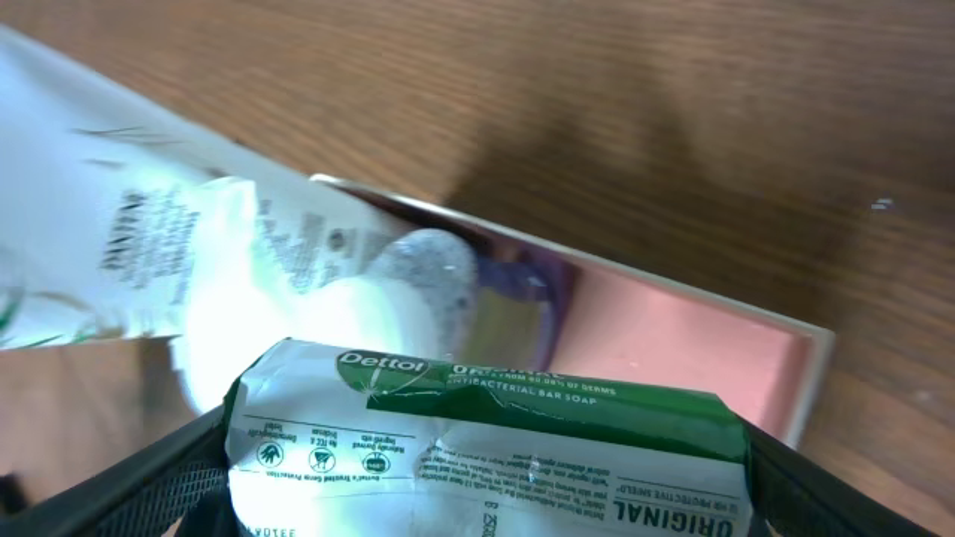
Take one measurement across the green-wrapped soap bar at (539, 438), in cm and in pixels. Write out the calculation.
Real size ≈ 8.2 cm
Edges: (226, 438), (748, 438)
Size in pixels = 748 - 226 = 522 px
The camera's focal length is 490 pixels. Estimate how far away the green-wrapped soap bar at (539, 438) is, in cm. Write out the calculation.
Depth = focal length × real size / size in pixels = 490 × 8.2 / 522 = 7.7 cm
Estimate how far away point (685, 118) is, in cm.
22.6
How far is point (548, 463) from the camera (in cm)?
7.2
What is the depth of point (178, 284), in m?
0.134
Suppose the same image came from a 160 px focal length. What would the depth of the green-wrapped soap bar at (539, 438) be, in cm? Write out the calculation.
Depth = focal length × real size / size in pixels = 160 × 8.2 / 522 = 2.5 cm
